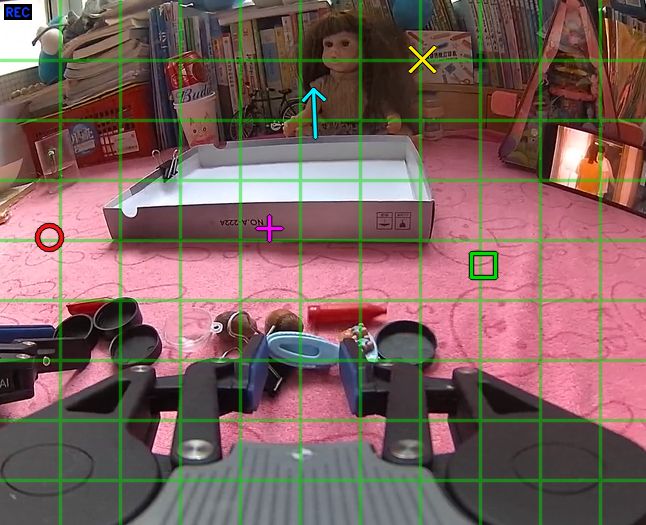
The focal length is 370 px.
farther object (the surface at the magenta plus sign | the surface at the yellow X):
The surface at the yellow X
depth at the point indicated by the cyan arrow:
545 mm
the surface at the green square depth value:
253 mm
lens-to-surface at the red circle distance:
352 mm
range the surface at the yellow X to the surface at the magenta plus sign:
462 mm
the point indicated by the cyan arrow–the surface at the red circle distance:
447 mm
